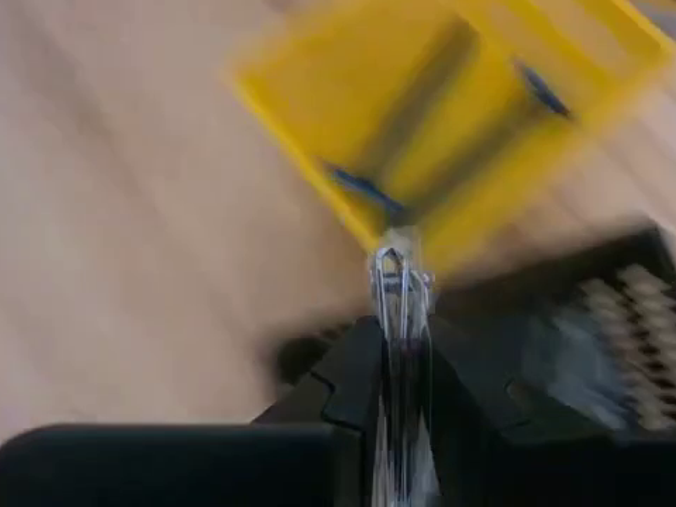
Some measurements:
Estimate the real-world distance between the spot at pixel (495, 403) and the black bin near (623, 351). I need it in cm. Number only.
15.5
What's the z-distance of the black bin near (623, 351) from the camera? I need it in cm. Number only.
18.3
What's the range from the camera to the spot at pixel (444, 433)? I need it in cm. Number only.
8.1
Give me the depth of the spot at pixel (495, 403). I need it in cm. Number only.
6.4
What depth would a depth sensor at the camera report for the spot at pixel (131, 164)? I need it in cm. Number only.
24.4
What's the depth to the spot at pixel (431, 59)? I need it in cm. Number only.
24.3
For this image, determine the depth of the spot at pixel (375, 359). I need it in cm. Number only.
8.1
